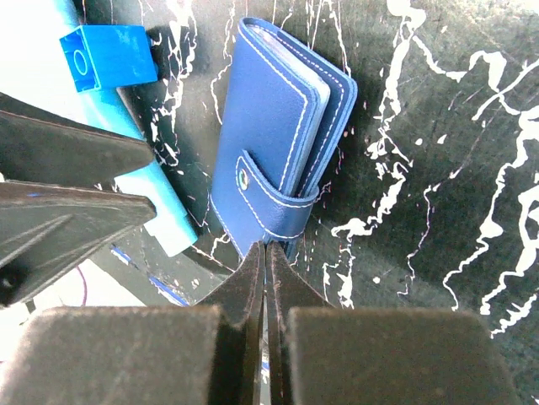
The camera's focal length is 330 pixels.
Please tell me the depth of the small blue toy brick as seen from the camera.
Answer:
18.3 cm
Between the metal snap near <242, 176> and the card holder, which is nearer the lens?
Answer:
The card holder
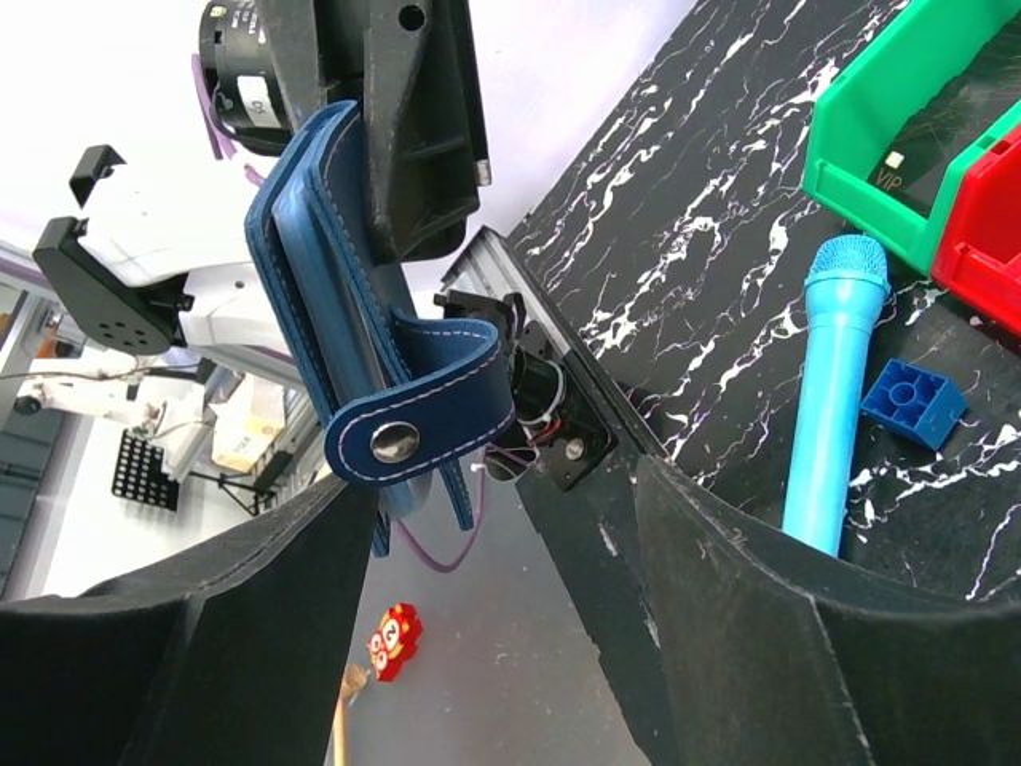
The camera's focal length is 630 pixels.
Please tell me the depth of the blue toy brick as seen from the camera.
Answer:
33.2 cm
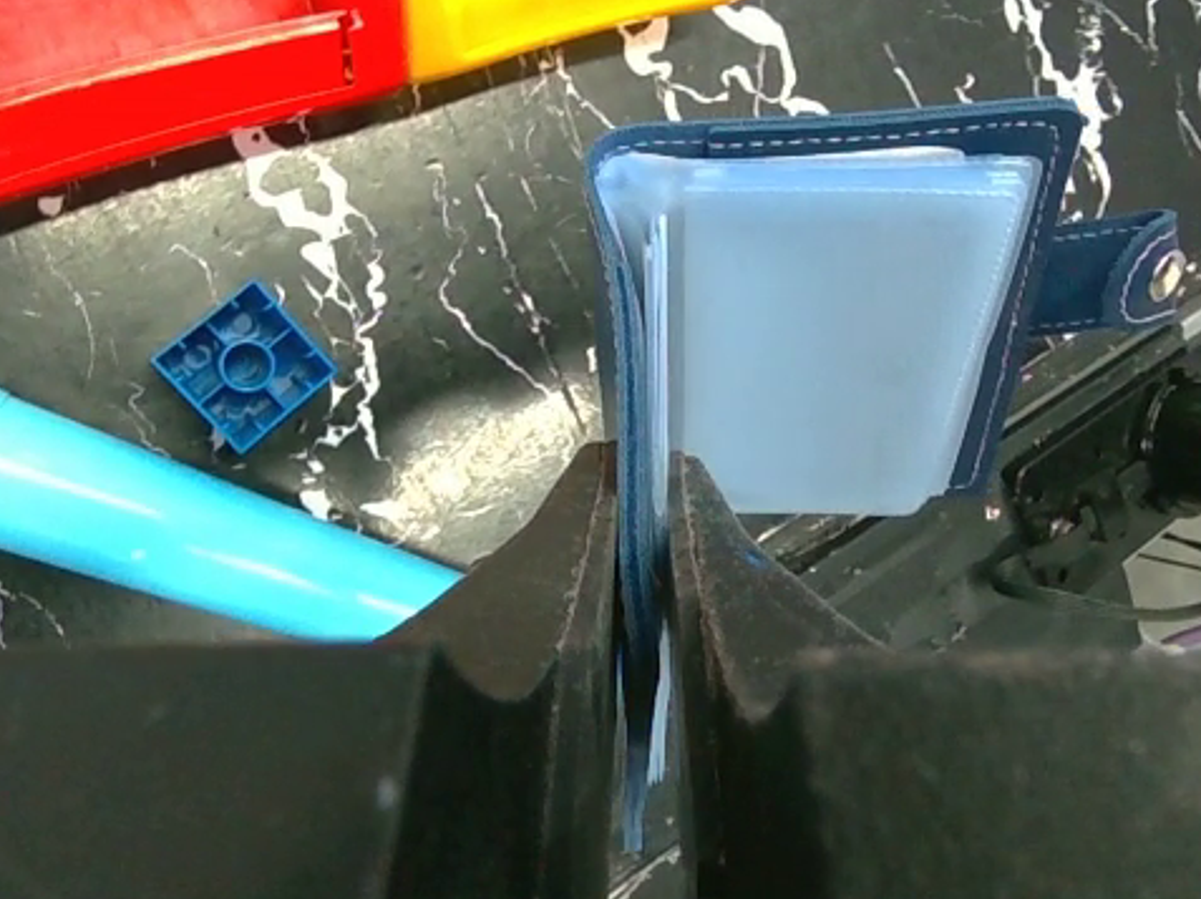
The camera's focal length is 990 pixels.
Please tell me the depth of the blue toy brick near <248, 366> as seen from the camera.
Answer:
25.5 cm
